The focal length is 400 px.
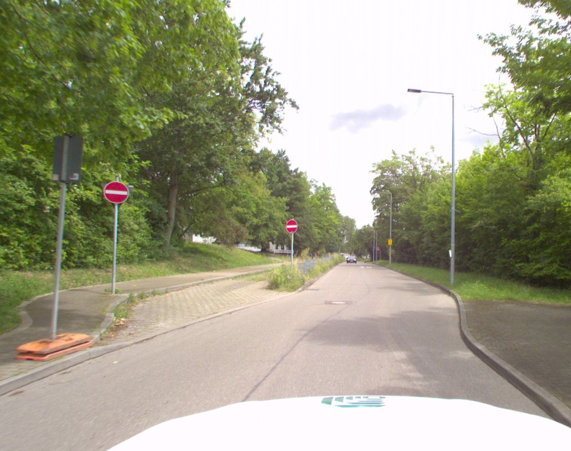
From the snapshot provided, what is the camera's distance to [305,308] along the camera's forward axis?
1054 cm

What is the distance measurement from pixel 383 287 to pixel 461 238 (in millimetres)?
8996

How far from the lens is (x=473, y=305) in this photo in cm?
949

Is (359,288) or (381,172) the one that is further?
(381,172)

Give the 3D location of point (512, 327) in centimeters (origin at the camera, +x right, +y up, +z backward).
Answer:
(412, -182, -652)

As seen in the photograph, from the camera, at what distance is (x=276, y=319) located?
8909 mm

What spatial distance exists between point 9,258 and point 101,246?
3.91 meters

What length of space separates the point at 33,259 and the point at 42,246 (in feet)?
1.51

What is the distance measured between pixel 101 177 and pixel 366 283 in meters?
11.6

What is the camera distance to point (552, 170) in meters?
13.8

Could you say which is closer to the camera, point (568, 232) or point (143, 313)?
point (143, 313)

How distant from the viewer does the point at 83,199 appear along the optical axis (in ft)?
49.6

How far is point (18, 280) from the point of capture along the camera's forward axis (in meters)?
11.6

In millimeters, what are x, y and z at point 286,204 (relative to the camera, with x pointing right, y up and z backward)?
(713, 3483, -69649)

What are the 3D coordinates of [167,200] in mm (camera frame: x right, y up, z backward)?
(-6184, 1291, -23171)

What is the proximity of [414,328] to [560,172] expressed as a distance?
32.5ft

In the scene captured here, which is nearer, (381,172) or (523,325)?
(523,325)

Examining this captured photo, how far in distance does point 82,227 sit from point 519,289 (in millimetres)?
14534

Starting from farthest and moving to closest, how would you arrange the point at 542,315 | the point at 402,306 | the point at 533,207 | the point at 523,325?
the point at 533,207
the point at 402,306
the point at 542,315
the point at 523,325

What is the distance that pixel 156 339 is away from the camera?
717cm

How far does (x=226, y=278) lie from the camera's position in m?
19.7

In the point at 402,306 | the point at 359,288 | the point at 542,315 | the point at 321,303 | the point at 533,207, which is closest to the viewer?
the point at 542,315

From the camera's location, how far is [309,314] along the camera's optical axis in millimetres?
9471
